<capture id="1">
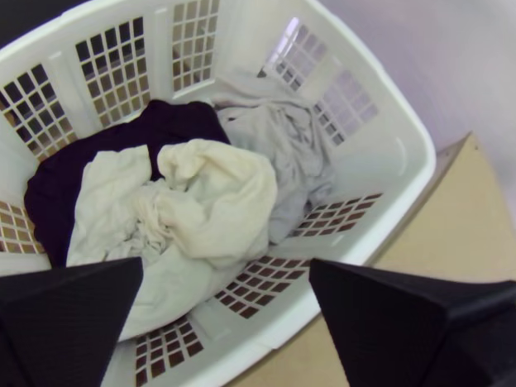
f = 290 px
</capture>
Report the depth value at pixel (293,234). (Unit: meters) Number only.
0.386
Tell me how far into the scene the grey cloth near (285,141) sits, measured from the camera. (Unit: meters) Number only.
0.417
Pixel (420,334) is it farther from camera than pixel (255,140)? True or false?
false
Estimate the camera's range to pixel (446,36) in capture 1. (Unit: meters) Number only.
0.370
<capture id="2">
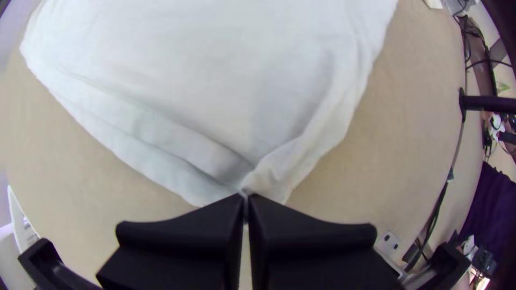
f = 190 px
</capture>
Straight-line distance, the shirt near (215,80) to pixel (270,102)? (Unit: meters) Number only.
0.039
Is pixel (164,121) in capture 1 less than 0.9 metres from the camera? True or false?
true
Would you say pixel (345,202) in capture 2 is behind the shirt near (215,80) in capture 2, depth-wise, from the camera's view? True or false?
true
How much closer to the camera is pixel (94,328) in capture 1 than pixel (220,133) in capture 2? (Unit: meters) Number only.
0.054
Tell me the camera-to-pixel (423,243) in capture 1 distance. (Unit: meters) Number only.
0.280
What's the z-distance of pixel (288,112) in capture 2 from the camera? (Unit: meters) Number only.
0.121
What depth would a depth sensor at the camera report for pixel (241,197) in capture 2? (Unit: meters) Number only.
0.095
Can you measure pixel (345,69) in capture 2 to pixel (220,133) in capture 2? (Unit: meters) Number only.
0.103
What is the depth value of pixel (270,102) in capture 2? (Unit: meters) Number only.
0.121
